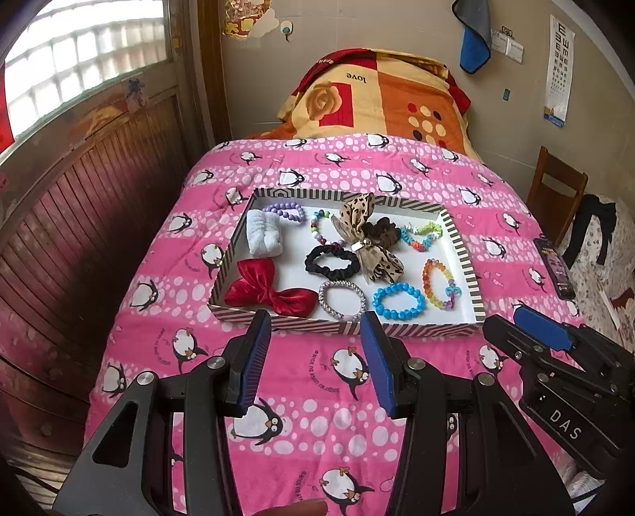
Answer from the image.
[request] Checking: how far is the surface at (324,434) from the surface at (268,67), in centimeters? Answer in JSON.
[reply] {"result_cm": 90.9}
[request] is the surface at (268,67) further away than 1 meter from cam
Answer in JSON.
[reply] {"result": false}
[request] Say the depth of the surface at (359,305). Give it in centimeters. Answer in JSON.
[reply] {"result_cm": 29.3}
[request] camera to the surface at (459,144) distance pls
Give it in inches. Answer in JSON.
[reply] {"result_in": 21.3}
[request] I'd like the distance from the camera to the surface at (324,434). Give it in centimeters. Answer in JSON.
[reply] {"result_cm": 19.7}
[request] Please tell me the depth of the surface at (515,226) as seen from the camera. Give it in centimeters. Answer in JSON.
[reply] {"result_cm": 39.7}
